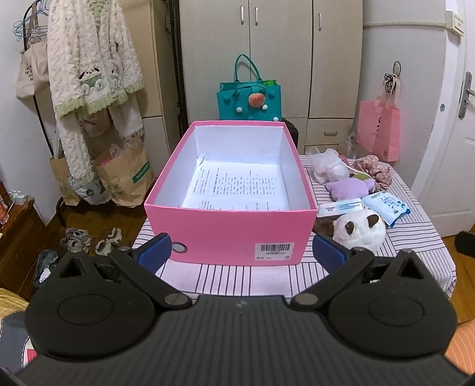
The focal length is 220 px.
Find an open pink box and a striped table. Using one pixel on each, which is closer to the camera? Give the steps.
Open pink box: pixel (229, 229), depth ~ 25.4 cm
Striped table: pixel (237, 276), depth ~ 28.7 cm
Compare the depths: 25.4 < 28.7
Closer to the camera: open pink box
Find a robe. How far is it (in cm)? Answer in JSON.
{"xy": [89, 68], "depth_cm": 66.2}
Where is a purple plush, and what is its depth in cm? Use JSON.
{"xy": [350, 188], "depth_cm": 38.9}
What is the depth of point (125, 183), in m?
1.054
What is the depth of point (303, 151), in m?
1.388
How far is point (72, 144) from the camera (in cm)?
72.7
